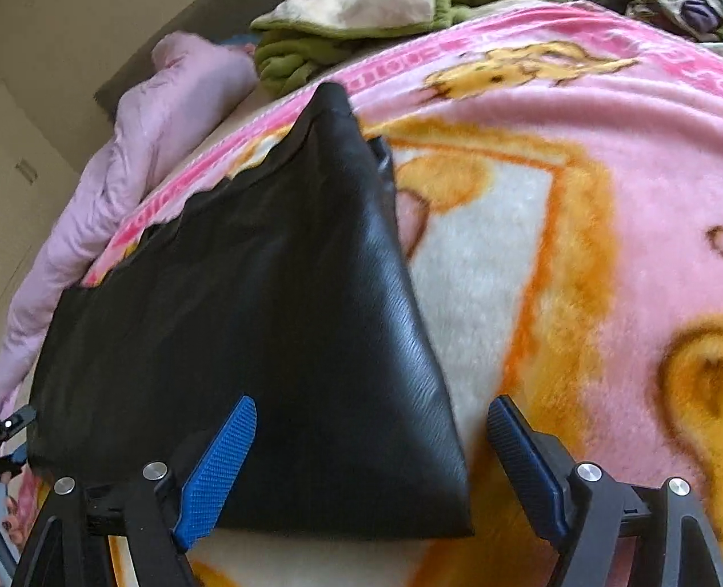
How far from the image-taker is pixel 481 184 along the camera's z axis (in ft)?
0.605

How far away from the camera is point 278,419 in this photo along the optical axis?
0.128 metres

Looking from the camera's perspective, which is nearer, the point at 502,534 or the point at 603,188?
the point at 502,534

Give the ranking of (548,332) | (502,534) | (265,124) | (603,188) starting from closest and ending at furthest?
(502,534) < (548,332) < (603,188) < (265,124)

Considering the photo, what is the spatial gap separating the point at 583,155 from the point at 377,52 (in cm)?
55.6

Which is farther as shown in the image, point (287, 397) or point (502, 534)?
point (287, 397)

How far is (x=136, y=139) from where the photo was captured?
2.259 feet

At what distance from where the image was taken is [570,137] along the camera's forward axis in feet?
0.563

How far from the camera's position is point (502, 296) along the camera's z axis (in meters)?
0.137

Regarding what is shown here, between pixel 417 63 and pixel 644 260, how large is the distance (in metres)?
0.394

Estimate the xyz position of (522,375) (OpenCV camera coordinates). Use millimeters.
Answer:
(57, 29, 113)

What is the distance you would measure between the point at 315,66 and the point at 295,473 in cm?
80.2

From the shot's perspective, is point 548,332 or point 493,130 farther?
point 493,130

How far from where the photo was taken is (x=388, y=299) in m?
0.124

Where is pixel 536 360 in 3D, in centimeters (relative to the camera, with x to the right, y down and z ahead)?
(6.3, 2.4, 11.4)

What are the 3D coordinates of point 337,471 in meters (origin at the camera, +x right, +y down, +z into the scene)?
(-0.008, 0.059, 0.106)

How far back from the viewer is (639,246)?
11.3 cm

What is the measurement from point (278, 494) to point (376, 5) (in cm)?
80.8

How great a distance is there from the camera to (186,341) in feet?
0.602

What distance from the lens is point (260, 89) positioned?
3.139 feet

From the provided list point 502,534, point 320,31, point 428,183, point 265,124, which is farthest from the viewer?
point 320,31

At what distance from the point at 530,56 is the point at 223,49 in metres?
1.008

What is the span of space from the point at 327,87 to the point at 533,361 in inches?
8.69
